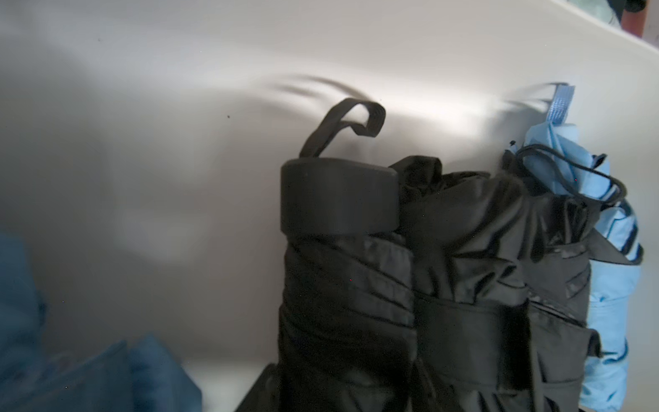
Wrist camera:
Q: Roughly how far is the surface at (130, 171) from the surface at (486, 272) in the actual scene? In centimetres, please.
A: 13.2 centimetres
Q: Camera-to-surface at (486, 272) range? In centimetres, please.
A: 10.3 centimetres
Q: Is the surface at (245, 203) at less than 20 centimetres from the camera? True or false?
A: true
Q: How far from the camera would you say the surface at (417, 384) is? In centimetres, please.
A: 8.1 centimetres
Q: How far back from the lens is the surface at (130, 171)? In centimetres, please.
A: 10.3 centimetres
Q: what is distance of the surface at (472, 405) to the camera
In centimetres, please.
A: 10.0 centimetres
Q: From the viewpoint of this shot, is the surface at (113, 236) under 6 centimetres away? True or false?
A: false
